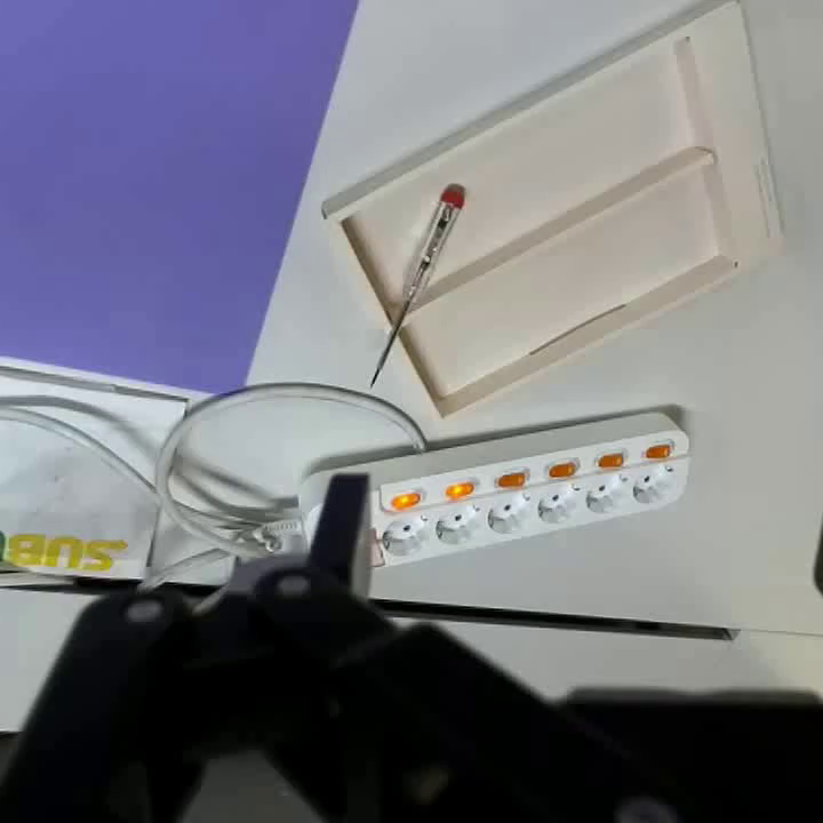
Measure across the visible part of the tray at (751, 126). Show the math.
Actual span ~ 28.2 cm
Edge pixels: (384, 309), (761, 117)
Apparent span = sqrt((761 - 384)**2 + (309 - 117)**2) = 423 px
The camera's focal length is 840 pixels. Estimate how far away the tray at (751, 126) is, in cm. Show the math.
Distance from the camera = focal length * actual span / apparent span = 840 * 28.2 / 423 = 56.0 cm
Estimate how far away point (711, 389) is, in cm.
70.4
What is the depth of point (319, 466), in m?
0.635
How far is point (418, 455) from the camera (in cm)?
64.6
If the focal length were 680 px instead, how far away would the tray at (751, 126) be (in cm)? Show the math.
Distance from the camera = focal length * actual span / apparent span = 680 * 28.2 / 423 = 45.3 cm
